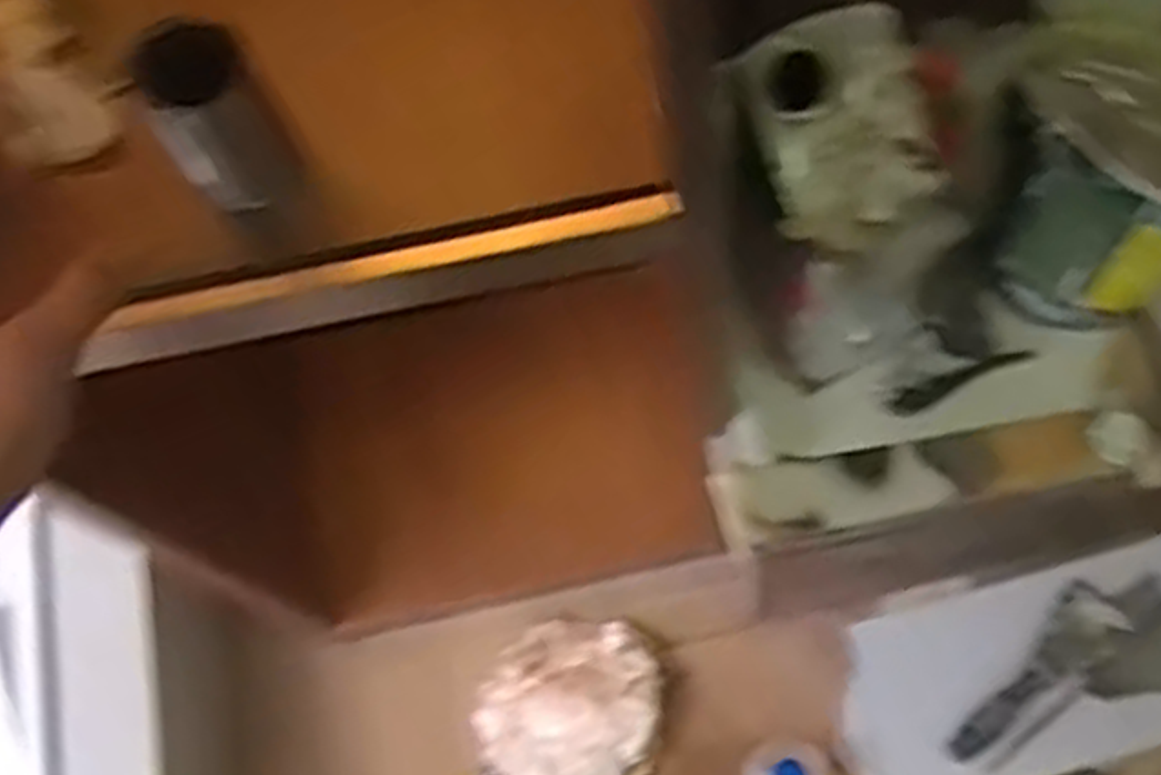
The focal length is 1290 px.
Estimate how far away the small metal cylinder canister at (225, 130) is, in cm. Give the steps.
Edge pixels: (159, 22), (267, 212)
Actual span ≈ 10.3 cm
Apparent span = sqrt((267 - 159)^2 + (212 - 22)^2) = 219 px
Distance = focal length * actual span / apparent span = 1290 * 10.3 / 219 = 60.7 cm
